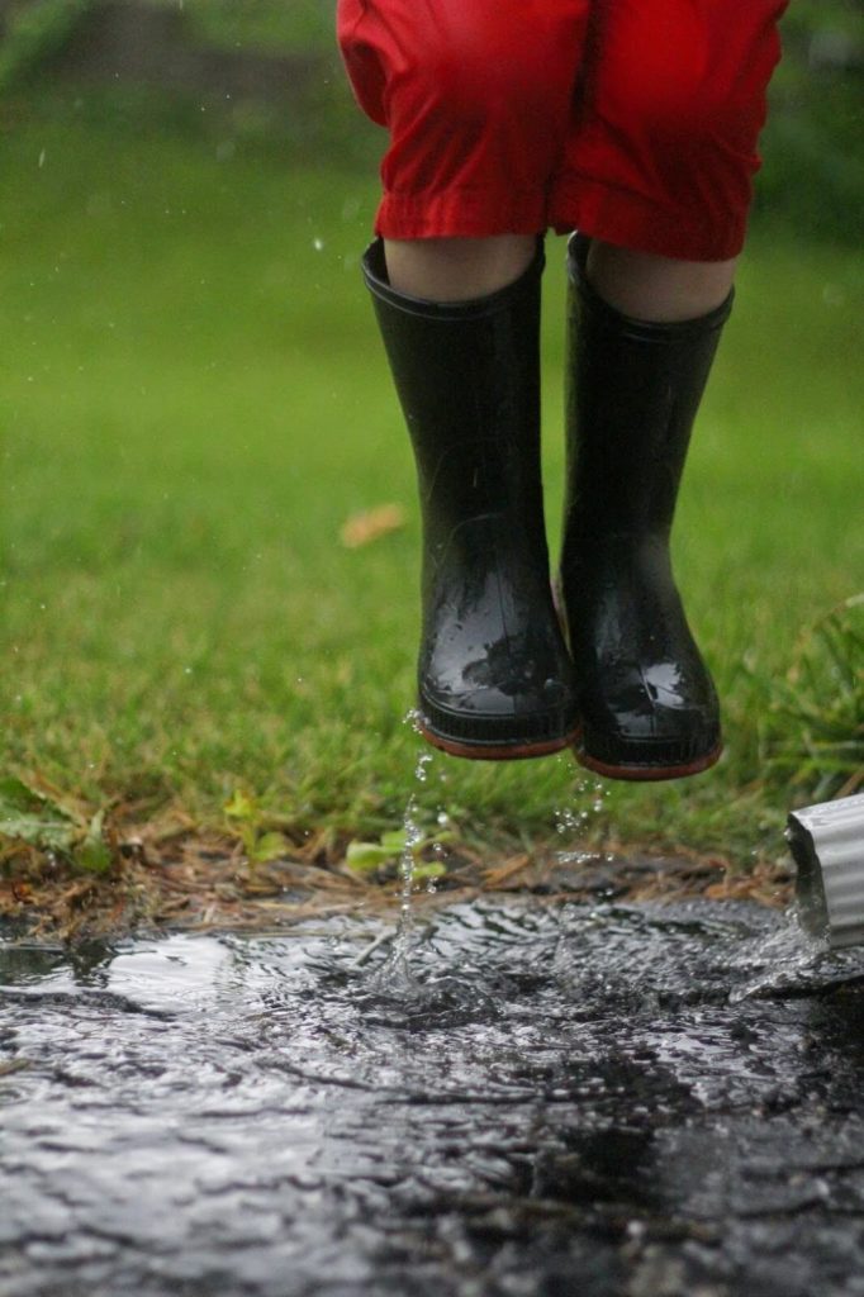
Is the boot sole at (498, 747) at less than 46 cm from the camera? No
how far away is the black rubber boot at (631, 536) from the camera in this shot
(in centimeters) ~115.6 cm
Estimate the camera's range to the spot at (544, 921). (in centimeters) ~117.5 cm
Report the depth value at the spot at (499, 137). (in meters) ~1.040 m
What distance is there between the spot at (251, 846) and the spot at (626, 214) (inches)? ~14.8 in
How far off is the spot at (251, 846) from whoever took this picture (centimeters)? ~123.6 cm
